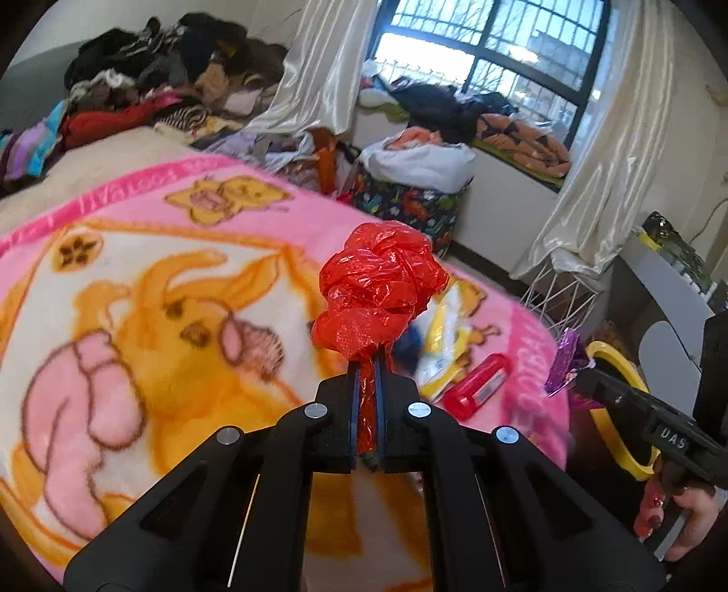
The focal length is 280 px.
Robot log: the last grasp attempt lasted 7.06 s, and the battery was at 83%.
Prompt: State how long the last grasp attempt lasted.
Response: The last grasp attempt lasted 7.06 s.

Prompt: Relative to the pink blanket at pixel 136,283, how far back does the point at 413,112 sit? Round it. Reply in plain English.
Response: Looks like 109cm.

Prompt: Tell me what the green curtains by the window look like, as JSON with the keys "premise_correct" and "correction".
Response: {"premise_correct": false, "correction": "The curtains by the window are white or cream, not green."}

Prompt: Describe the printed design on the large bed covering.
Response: cartoon animals

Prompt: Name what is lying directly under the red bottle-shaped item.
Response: the cartoon-print blanket

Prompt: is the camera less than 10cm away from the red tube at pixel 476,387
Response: nope

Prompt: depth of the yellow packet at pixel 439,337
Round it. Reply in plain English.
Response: Roughly 25cm.

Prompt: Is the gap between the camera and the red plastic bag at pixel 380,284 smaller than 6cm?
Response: nope

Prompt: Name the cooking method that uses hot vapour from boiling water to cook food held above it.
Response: steaming

